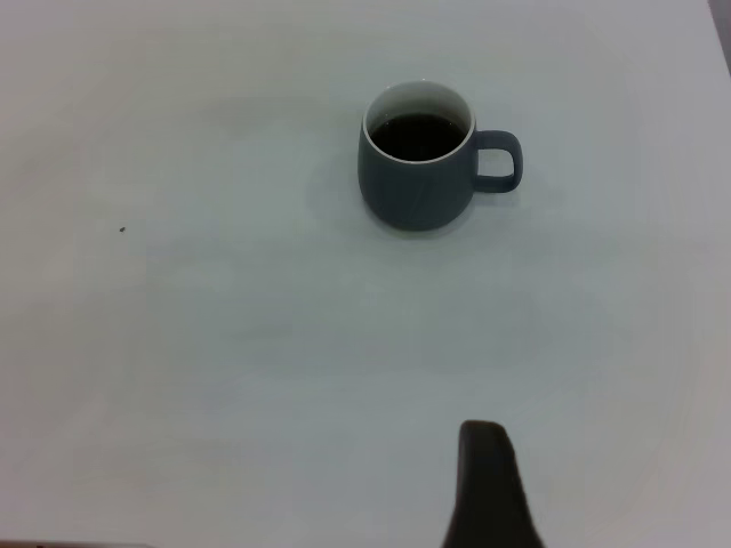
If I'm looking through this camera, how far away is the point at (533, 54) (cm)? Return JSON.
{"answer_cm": 64.2}
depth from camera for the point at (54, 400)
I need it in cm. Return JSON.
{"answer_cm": 49.4}
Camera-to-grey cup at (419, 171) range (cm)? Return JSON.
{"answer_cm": 48.9}
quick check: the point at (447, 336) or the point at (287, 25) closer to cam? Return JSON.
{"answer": "point at (447, 336)"}
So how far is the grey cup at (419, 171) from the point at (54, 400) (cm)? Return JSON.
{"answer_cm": 30.4}
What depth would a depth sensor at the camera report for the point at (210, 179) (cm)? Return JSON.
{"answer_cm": 58.4}
